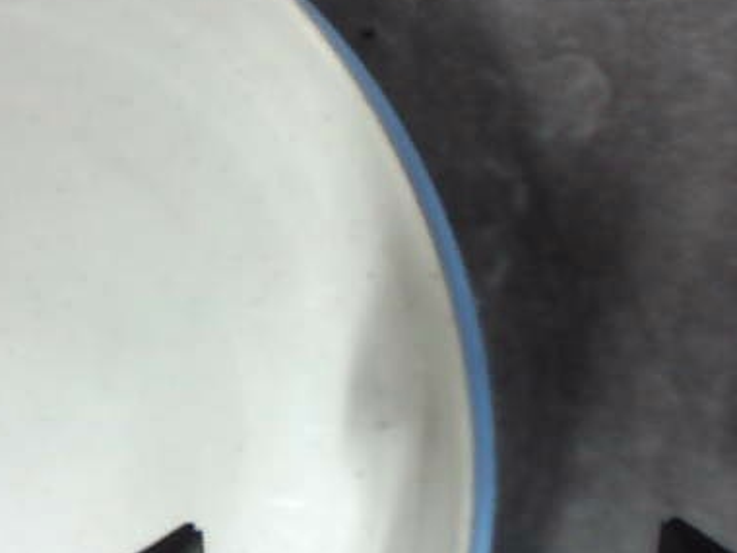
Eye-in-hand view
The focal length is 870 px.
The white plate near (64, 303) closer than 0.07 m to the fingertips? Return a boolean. False
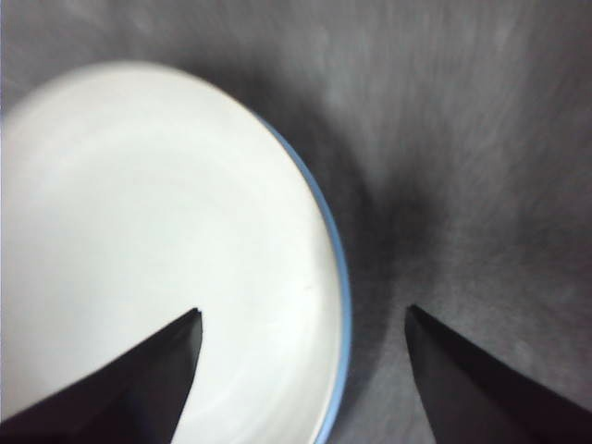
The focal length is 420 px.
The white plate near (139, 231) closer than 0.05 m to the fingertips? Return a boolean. False
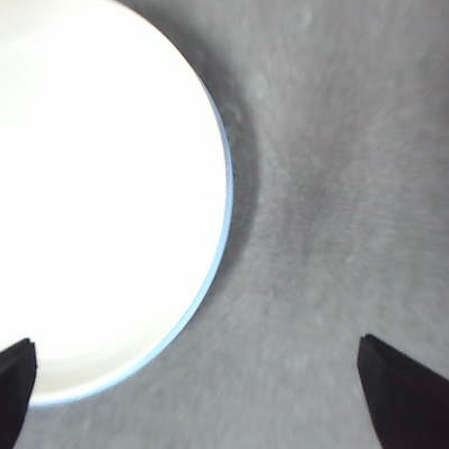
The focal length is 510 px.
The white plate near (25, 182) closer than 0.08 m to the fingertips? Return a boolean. False
